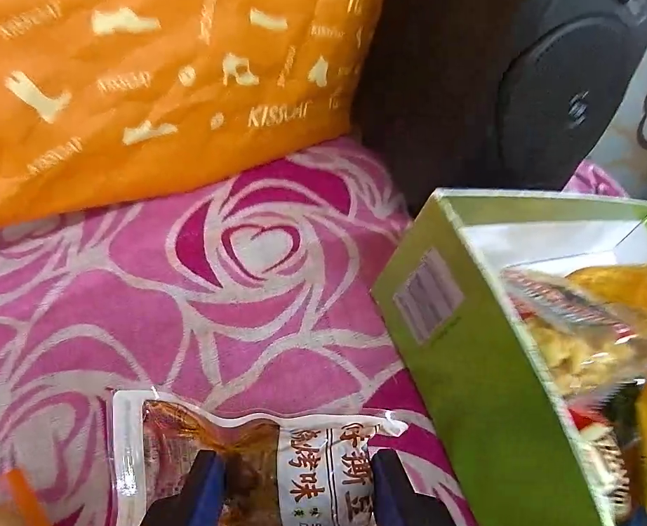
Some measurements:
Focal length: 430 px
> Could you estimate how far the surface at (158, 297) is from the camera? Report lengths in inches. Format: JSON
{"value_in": 7.0}
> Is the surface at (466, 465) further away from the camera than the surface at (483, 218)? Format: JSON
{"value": false}
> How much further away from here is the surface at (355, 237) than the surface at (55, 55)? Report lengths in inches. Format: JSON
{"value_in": 4.3}
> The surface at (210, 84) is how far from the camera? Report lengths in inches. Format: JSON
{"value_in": 7.2}
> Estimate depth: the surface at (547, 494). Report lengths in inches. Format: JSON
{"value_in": 4.7}
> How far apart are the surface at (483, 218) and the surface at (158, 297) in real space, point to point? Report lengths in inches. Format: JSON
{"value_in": 5.9}
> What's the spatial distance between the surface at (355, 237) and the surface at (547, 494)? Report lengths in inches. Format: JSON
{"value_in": 6.2}
